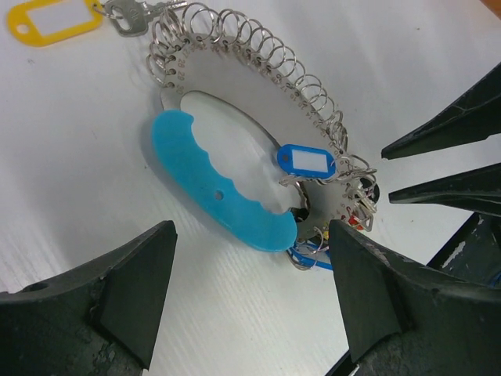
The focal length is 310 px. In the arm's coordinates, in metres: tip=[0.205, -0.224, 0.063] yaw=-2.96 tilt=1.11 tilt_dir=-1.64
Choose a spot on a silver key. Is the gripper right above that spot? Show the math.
Silver key: pixel (138, 15)
Spot straight below the gripper: (223, 229)
Error right in the image ≈ -0.055 m
Error up in the image ≈ 0.134 m
Image right, in the arm's axes = (cos(yaw), sin(yaw)) = (cos(-2.96), sin(-2.96)) = (-0.984, -0.181)
Image up, in the arm's axes = (-sin(yaw), cos(yaw)) = (0.181, -0.984)
Move = error right · image right + error up · image up = -0.055 · (-0.984, -0.181) + 0.134 · (0.181, -0.984) = (0.078, -0.122) m
New position = tip + move = (0.205, -0.224) + (0.078, -0.122) = (0.283, -0.346) m
Distance to move = √(0.078² + (-0.122)²) = 0.145 m
Lined up (within 0.02 m)? 0.145 ≥ 0.02, so no
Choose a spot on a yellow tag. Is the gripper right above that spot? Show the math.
Yellow tag: pixel (56, 17)
Spot straight below the gripper: (223, 229)
Error right in the image ≈ -0.096 m
Error up in the image ≈ 0.117 m
Image right, in the arm's axes = (cos(yaw), sin(yaw)) = (cos(-2.96), sin(-2.96)) = (-0.984, -0.181)
Image up, in the arm's axes = (-sin(yaw), cos(yaw)) = (0.181, -0.984)
Move = error right · image right + error up · image up = -0.096 · (-0.984, -0.181) + 0.117 · (0.181, -0.984) = (0.116, -0.098) m
New position = tip + move = (0.205, -0.224) + (0.116, -0.098) = (0.321, -0.322) m
Distance to move = √(0.116² + (-0.098)²) = 0.152 m
Lined up (within 0.02 m)? 0.152 ≥ 0.02, so no
